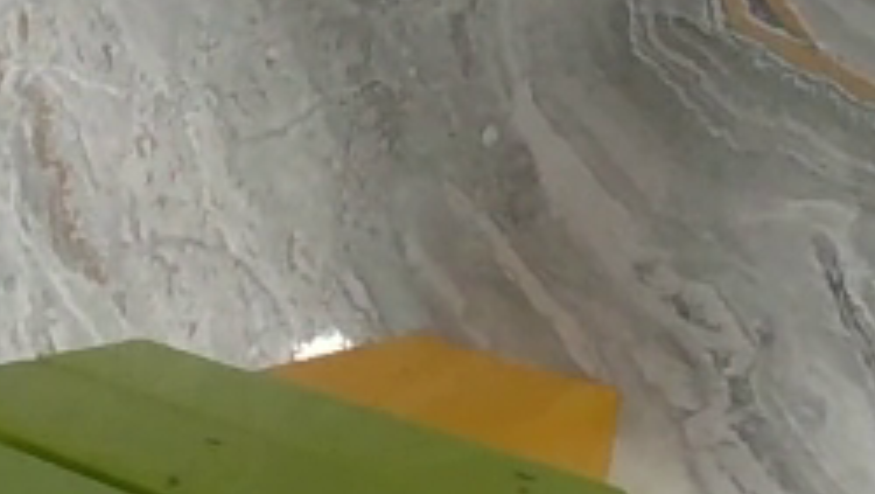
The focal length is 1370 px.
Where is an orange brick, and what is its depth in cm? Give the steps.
Pixel: (460, 387)
Edge pixels: (343, 350), (613, 436)
Span in pixels = √((613 - 343)² + (436 - 350)²) = 283 px
Real span ≈ 3.6 cm
Distance from the camera = focal length × real span / span in pixels = 1370 × 3.6 / 283 = 17.4 cm
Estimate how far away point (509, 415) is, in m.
0.166
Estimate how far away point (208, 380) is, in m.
0.144
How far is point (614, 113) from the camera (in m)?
0.175
